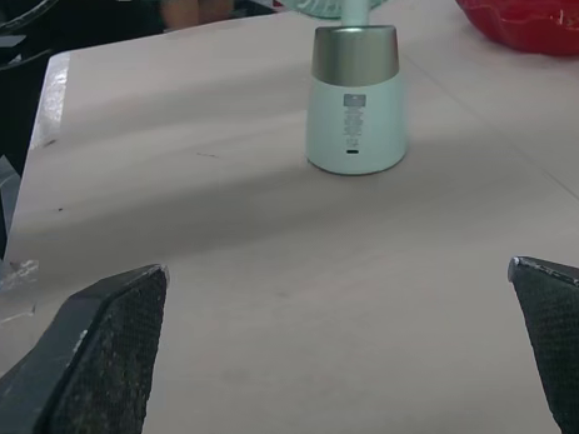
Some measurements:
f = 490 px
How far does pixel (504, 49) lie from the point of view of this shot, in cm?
53.1 cm
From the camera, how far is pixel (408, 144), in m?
0.401 m
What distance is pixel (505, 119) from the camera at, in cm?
42.0 cm
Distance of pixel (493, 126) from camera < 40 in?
Yes
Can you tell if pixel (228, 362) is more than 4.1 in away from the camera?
Yes
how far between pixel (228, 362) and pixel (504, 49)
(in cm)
46.1 cm
